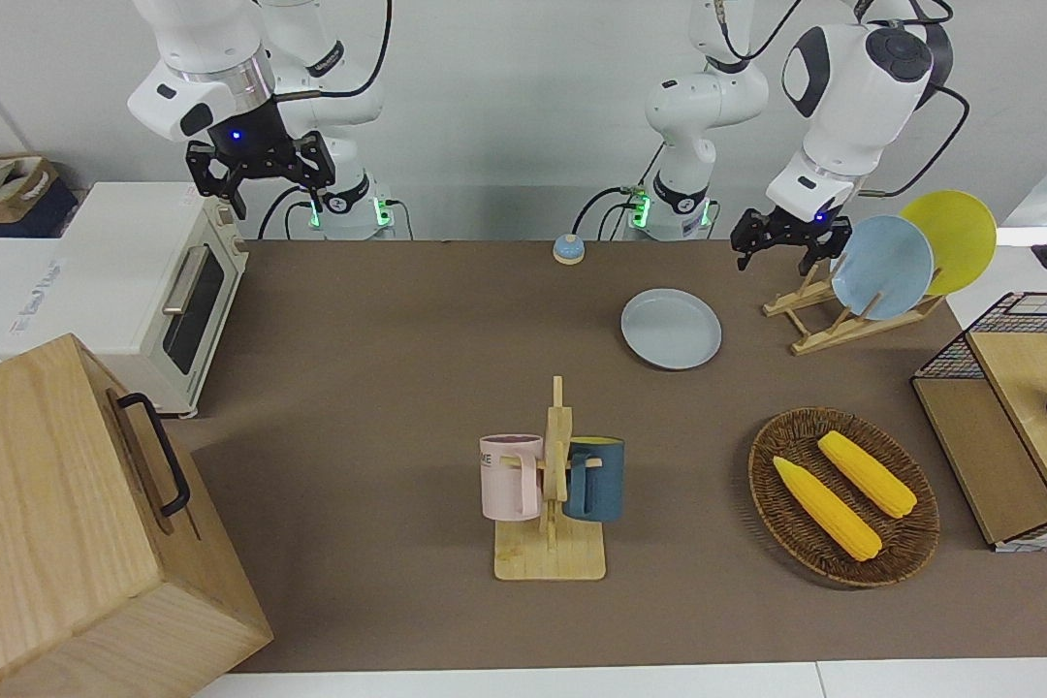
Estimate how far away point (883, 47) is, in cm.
60.1
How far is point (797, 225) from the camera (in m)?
0.774
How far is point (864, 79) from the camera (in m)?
0.611
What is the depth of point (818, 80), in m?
0.667
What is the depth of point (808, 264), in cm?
86.6
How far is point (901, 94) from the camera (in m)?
0.605
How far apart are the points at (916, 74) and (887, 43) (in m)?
0.043
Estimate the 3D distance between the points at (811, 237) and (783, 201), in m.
0.143
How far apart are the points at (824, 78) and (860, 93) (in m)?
0.058
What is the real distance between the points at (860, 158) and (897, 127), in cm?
4.6
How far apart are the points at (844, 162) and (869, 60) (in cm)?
11.0
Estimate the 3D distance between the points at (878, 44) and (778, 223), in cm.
24.4
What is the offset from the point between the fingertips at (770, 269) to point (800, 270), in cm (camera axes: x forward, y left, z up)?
-0.6, -4.2, -0.4
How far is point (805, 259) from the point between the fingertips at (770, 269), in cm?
4.9
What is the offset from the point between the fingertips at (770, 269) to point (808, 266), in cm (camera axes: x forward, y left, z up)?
-2.7, -4.4, 0.1
